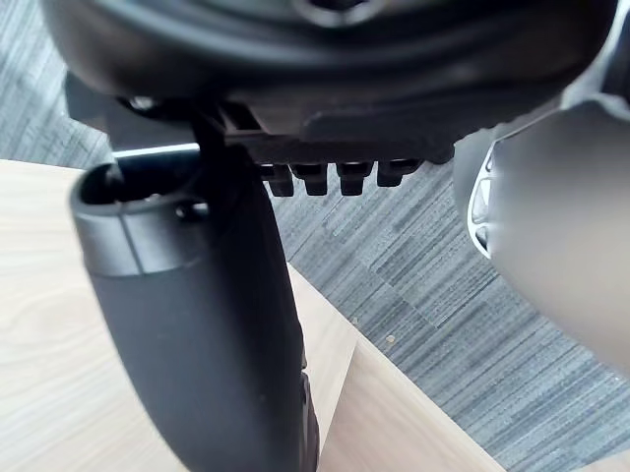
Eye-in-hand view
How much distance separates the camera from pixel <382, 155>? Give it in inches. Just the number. 3
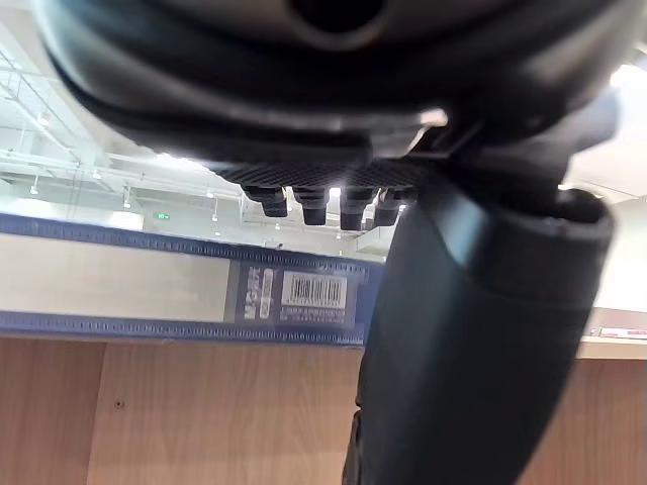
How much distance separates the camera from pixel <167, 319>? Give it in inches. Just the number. 4
